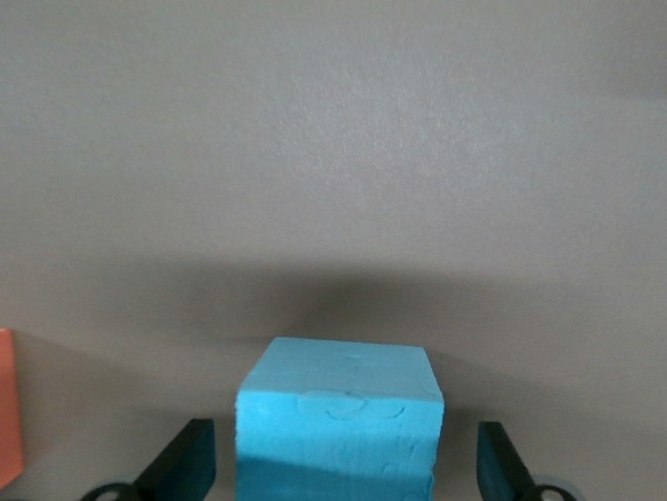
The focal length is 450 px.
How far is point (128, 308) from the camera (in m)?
0.18
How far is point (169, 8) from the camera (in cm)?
17.2
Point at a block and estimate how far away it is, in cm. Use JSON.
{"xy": [340, 418], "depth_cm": 12.9}
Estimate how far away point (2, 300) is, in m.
0.18
